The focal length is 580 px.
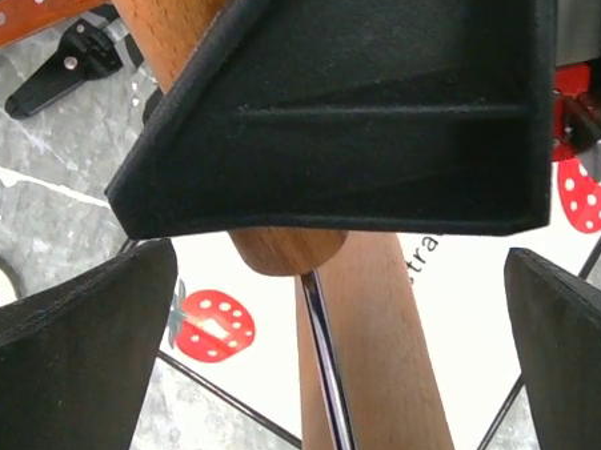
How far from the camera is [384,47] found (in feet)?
0.28

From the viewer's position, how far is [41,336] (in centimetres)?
9.4

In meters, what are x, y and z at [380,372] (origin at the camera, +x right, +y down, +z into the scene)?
(0.022, 0.039, 0.153)

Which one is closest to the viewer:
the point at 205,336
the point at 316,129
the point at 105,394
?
the point at 316,129

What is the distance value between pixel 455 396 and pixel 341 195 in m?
0.33

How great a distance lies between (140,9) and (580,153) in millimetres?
77

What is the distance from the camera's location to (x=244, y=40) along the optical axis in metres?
0.09

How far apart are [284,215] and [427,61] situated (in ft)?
0.13

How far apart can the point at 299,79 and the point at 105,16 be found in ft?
1.09

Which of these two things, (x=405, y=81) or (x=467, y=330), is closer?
(x=405, y=81)

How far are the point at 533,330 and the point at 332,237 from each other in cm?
4.8

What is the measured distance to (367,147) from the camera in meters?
0.10

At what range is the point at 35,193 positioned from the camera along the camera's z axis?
383 mm

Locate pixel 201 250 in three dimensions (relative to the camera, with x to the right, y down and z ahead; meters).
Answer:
(-0.062, 0.016, 0.385)

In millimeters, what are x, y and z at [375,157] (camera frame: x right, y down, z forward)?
(13, -12, 98)

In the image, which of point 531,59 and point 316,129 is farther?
point 316,129

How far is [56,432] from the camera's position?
100 millimetres

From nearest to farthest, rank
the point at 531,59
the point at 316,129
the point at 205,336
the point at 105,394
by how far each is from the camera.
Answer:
the point at 531,59 < the point at 316,129 < the point at 105,394 < the point at 205,336

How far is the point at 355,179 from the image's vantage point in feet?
0.33

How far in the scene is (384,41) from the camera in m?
0.09

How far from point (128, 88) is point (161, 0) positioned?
0.32 meters

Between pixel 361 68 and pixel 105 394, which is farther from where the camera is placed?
pixel 105 394

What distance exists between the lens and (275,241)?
0.12 meters
